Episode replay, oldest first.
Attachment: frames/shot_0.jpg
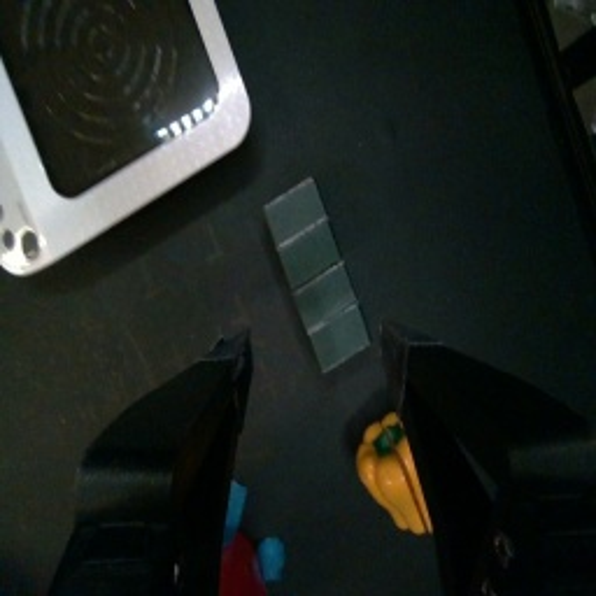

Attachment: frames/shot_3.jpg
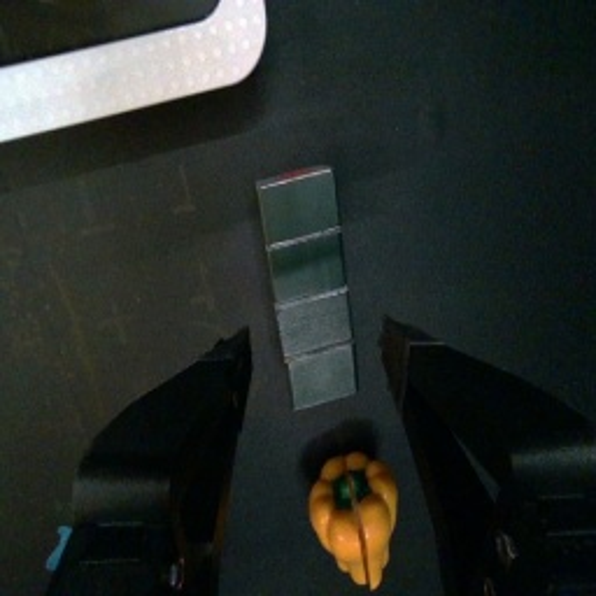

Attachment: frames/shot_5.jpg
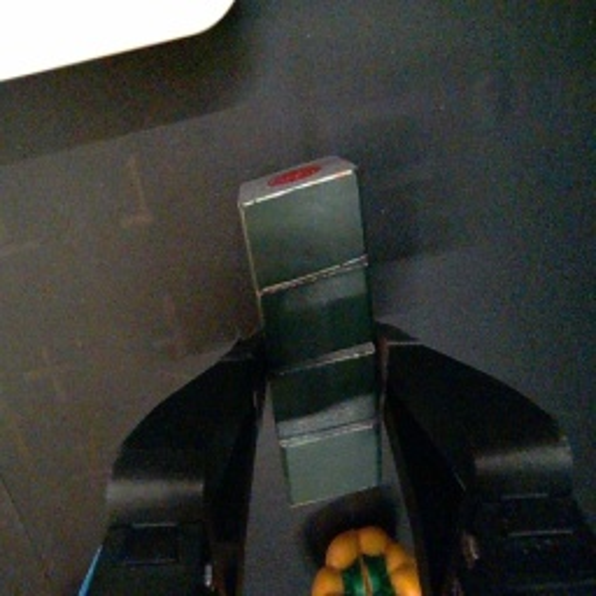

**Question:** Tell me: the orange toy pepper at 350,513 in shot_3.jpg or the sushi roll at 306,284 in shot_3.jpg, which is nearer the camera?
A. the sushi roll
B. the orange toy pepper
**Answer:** A. the sushi roll

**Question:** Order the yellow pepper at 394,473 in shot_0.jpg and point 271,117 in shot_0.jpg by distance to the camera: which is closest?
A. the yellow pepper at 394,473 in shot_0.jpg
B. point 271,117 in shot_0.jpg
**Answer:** A. the yellow pepper at 394,473 in shot_0.jpg

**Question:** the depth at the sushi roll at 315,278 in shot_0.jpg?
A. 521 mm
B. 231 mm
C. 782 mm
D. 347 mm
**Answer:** B. 231 mm

